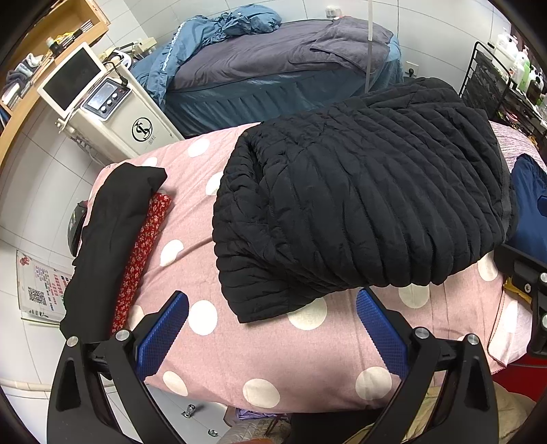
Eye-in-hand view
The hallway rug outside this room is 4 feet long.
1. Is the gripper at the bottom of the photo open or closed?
Open
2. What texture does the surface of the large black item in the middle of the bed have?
Quilted, puffy ridges
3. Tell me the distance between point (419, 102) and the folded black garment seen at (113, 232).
That's roughly 0.690 m.
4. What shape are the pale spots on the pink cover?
The pale spots are round.
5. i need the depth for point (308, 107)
Approximately 0.998 m.
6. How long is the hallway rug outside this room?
4 feet
